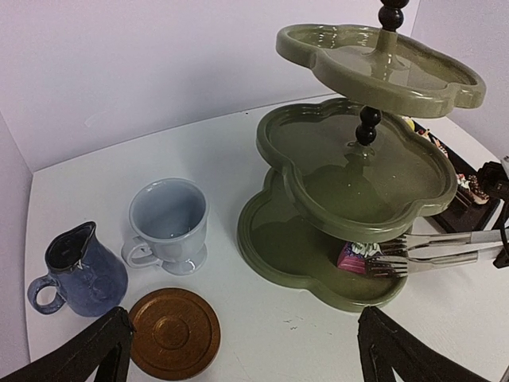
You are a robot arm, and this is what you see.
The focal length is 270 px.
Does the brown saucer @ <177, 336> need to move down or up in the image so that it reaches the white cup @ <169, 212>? Up.
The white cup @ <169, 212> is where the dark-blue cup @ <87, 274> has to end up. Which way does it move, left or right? Right.
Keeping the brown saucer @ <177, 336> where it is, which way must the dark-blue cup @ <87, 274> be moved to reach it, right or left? Right.
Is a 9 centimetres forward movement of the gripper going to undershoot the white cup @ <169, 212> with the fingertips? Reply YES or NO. YES.
